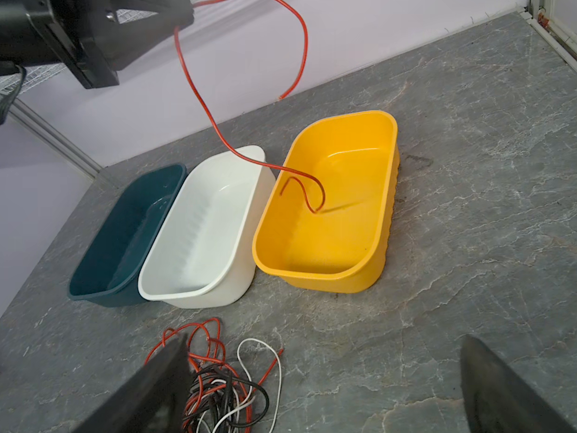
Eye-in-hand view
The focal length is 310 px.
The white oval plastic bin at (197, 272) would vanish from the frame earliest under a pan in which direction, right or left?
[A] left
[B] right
B

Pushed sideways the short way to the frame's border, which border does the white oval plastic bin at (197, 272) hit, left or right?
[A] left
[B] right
A

